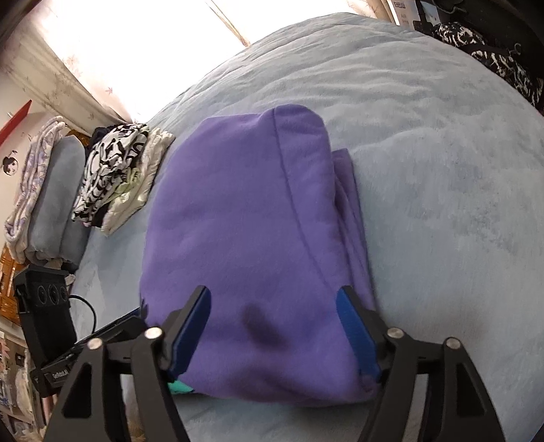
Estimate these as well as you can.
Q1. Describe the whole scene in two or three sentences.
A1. A purple piece of fabric lies folded on a grey-blue sheet, with a bit of green showing at its lower edge. Black gripper parts reach in from the bottom of the view. Black-and-white patterned fabric sits at the upper left and more dark patterned fabric is at the upper right.

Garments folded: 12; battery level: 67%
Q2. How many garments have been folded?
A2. 12 garments

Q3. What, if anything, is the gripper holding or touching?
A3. It seems to be touching the purple cloth.

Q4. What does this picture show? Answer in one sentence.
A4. A folded purple cloth lies on a bed with a grey-blue sheet, with black gripper parts in the foreground.

Q5. Is the grey-blue bed at [452, 185] less than 8 centimeters away from where the picture was taken? (Y/N)
A5. N

